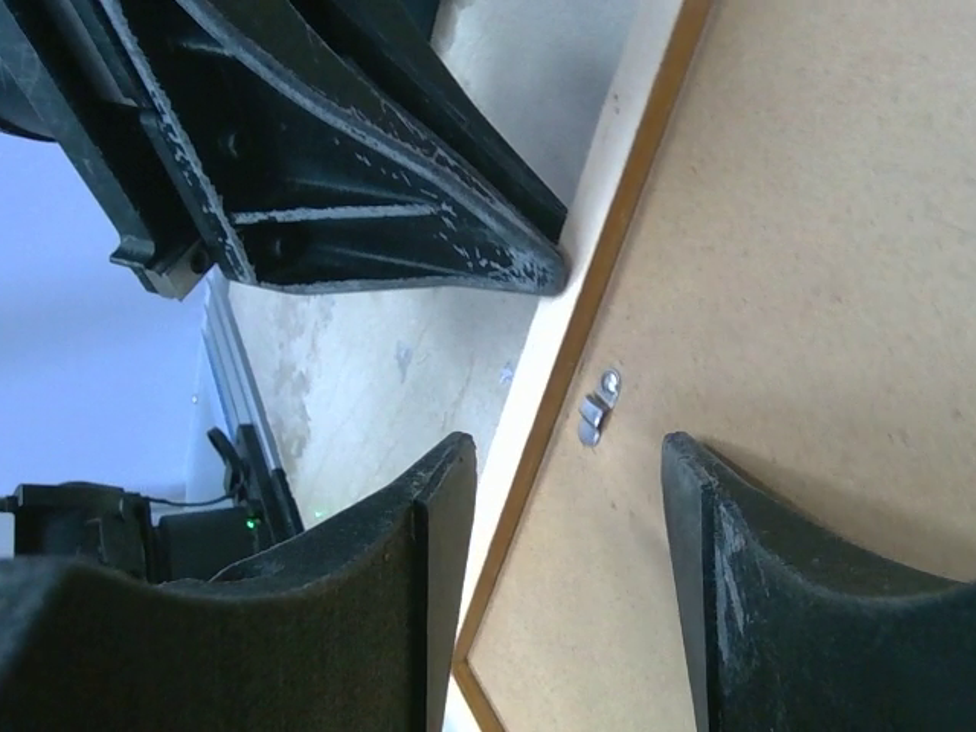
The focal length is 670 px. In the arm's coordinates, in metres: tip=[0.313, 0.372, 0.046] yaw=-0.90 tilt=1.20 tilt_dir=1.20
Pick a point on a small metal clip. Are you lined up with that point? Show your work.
Small metal clip: at (598, 404)
Spot straight below the gripper: (647, 440)
Offset right in the picture: about -0.017 m
Offset up in the picture: about 0.009 m
Picture right, in the arm's axes = (cos(yaw), sin(yaw)) = (cos(-0.90), sin(-0.90)) = (0.622, -0.783)
Picture up, in the arm's axes = (-sin(yaw), cos(yaw)) = (0.783, 0.622)
Move = offset right * picture right + offset up * picture up = -0.017 * (0.622, -0.783) + 0.009 * (0.783, 0.622) = (-0.004, 0.019) m
Goal = tip + move = (0.313, 0.372) + (-0.004, 0.019) = (0.309, 0.391) m
Distance to move = sqrt((-0.004)^2 + 0.019^2) = 0.019 m
Lined up (within 0.02 m)? 0.019 < 0.02, so yes
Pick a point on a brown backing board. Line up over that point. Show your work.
Brown backing board: at (908, 305)
Spot straight below the gripper: (647, 440)
Offset right in the picture: about 0.065 m
Offset up in the picture: about 0.027 m
Picture right, in the arm's axes = (cos(yaw), sin(yaw)) = (cos(-0.90), sin(-0.90)) = (0.622, -0.783)
Picture up, in the arm's axes = (-sin(yaw), cos(yaw)) = (0.783, 0.622)
Move = offset right * picture right + offset up * picture up = 0.065 * (0.622, -0.783) + 0.027 * (0.783, 0.622) = (0.062, -0.034) m
Goal = tip + move = (0.313, 0.372) + (0.062, -0.034) = (0.375, 0.338) m
Distance to move = sqrt(0.062^2 + (-0.034)^2) = 0.071 m
Already lined up (within 0.02 m)? 0.071 >= 0.02, so no
